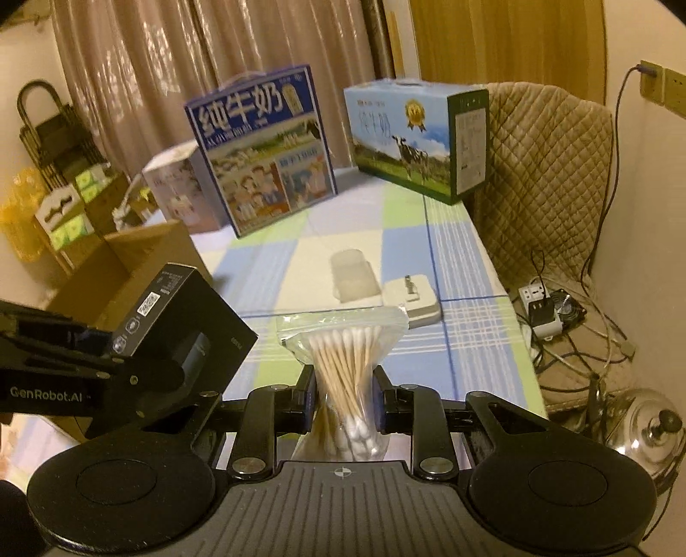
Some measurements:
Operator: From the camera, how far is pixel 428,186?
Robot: Approx. 561 millimetres
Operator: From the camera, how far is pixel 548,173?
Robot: Approx. 614 millimetres
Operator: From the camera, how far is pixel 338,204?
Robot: Approx. 619 millimetres
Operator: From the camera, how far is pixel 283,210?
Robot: Approx. 607 millimetres
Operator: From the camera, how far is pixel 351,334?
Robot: Approx. 149 millimetres
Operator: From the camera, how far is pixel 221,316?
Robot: Approx. 200 millimetres
